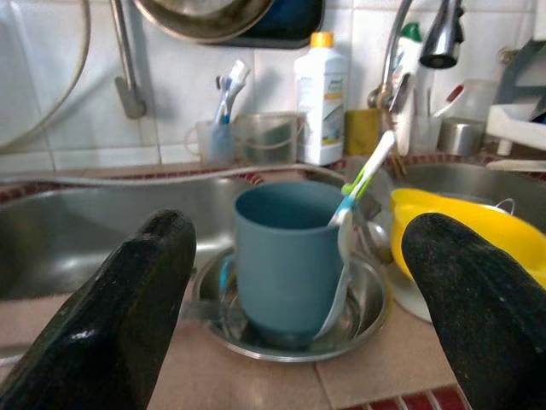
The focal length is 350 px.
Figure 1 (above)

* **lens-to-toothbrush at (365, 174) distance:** 196 mm
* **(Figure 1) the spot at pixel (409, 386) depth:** 211 mm
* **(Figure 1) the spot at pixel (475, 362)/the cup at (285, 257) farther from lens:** the cup at (285, 257)
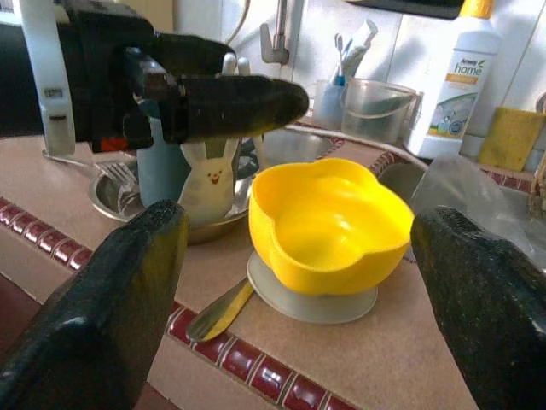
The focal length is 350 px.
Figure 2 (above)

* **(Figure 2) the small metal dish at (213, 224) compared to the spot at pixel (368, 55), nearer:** the small metal dish at (213, 224)
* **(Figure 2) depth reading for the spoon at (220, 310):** 219 mm
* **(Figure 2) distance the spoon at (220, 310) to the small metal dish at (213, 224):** 67 mm
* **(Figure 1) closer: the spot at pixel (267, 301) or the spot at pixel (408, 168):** the spot at pixel (267, 301)
